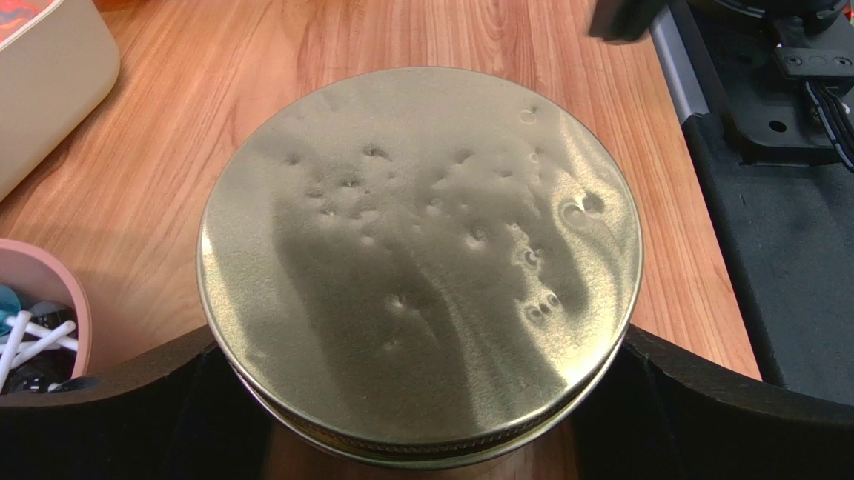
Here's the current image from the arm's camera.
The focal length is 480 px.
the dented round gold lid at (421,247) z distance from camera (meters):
0.08
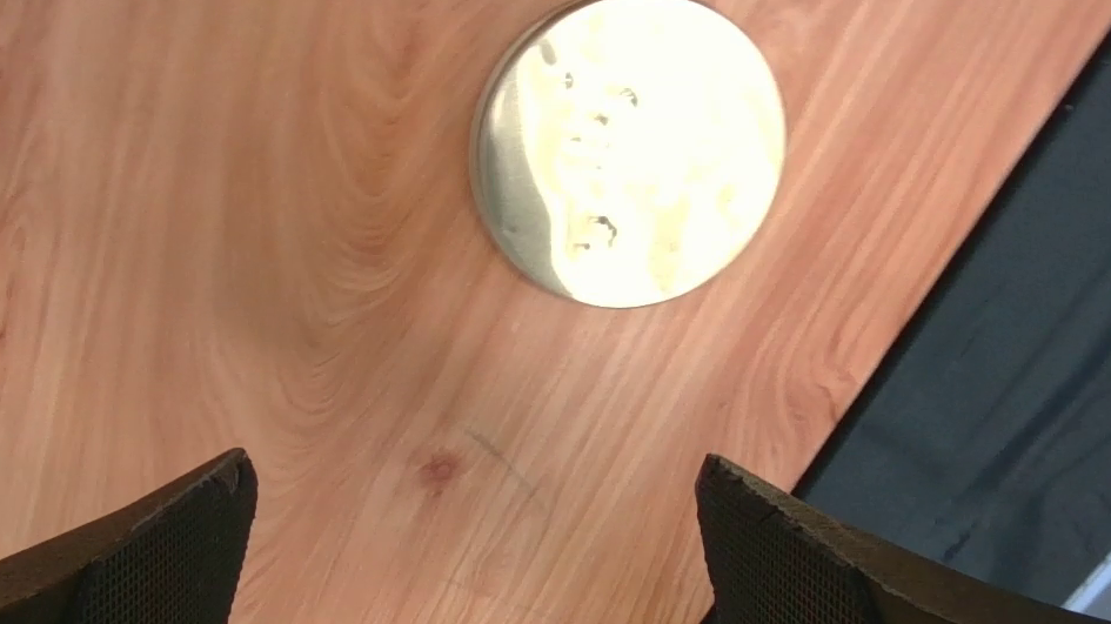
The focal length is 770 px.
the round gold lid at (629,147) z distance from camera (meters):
0.20
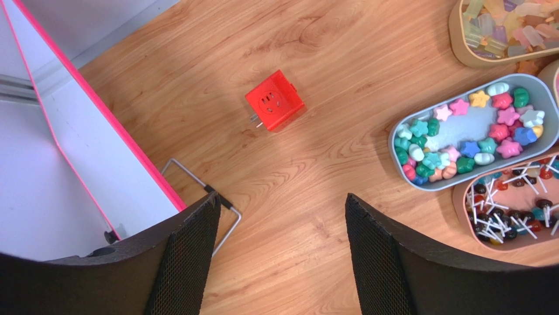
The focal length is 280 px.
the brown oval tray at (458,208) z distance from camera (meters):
0.38
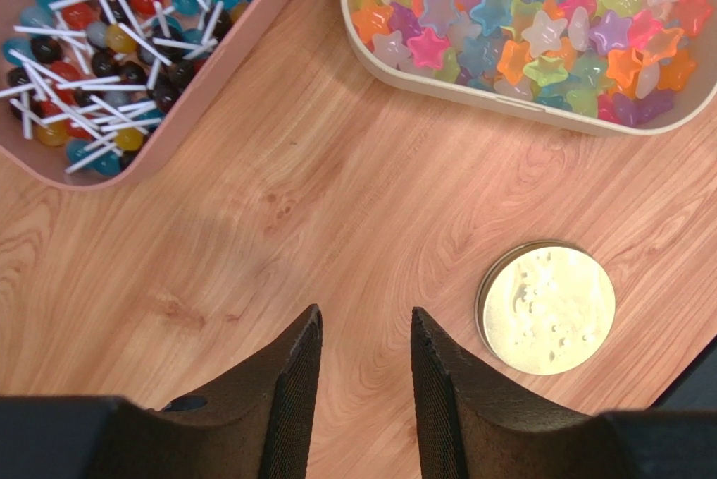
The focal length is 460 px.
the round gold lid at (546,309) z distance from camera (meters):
0.28
